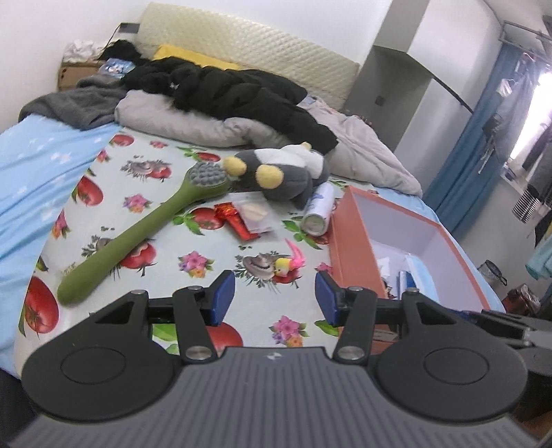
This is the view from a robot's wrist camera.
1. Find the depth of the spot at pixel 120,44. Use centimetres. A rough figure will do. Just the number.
130
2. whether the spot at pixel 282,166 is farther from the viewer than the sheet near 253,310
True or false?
True
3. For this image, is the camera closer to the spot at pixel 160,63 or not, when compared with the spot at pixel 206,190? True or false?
False
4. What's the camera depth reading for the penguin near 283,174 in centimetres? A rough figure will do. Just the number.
53
